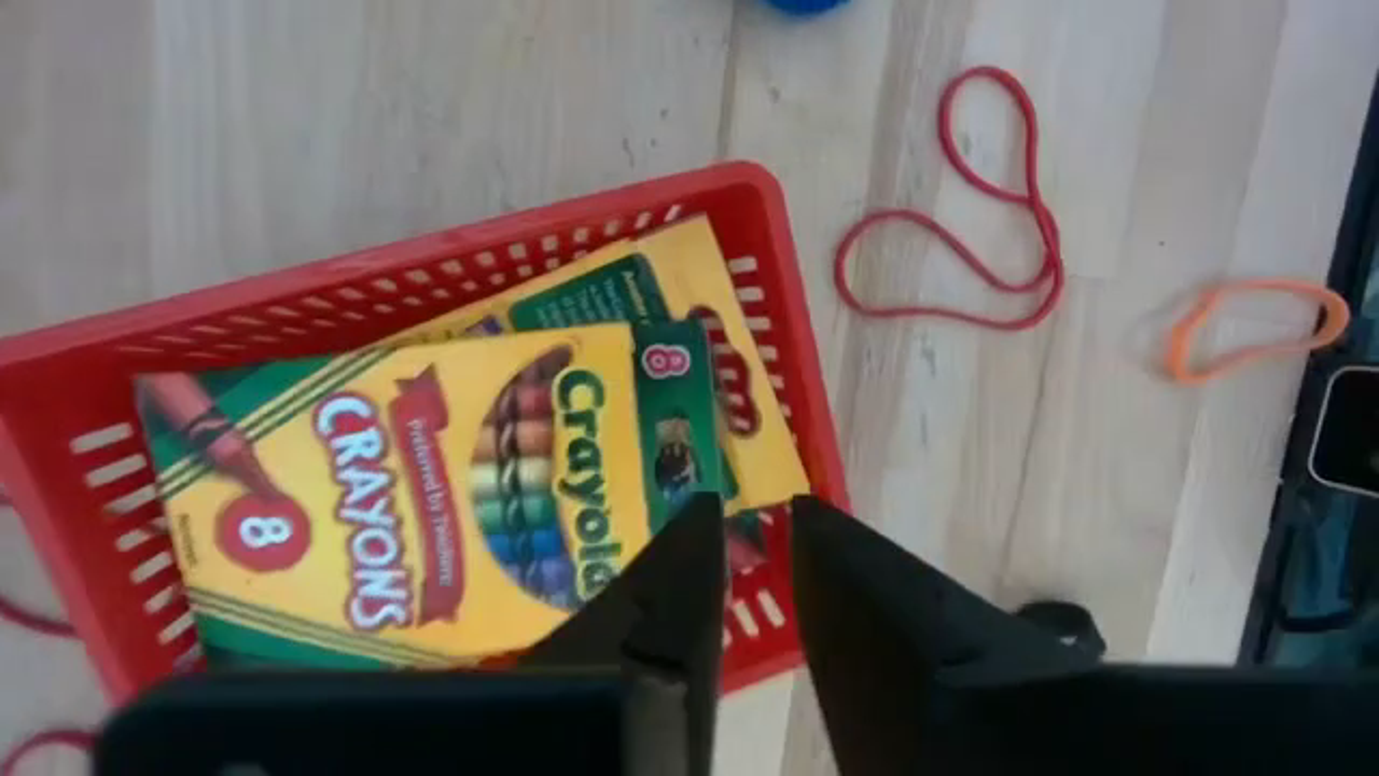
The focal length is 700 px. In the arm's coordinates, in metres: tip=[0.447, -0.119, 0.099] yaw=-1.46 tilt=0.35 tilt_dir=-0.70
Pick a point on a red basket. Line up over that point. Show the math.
Red basket: pixel (89, 511)
Spot straight below the gripper: (678, 452)
Error right in the picture ≈ -0.115 m
Error up in the picture ≈ -0.004 m
Picture right, in the arm's axes = (cos(yaw), sin(yaw)) = (cos(-1.46), sin(-1.46)) = (0.111, -0.994)
Picture up, in the arm's axes = (-sin(yaw), cos(yaw)) = (0.994, 0.111)
Move = error right · picture right + error up · picture up = -0.115 · (0.111, -0.994) + (-0.004) · (0.994, 0.111) = (-0.017, 0.114) m
Goal = tip + move = (0.447, -0.119) + (-0.017, 0.114) = (0.430, -0.005) m
Length of the move = √((-0.017)² + 0.114²) = 0.115 m
Lined up already (within 0.02 m)? 0.115 ≥ 0.02, so no
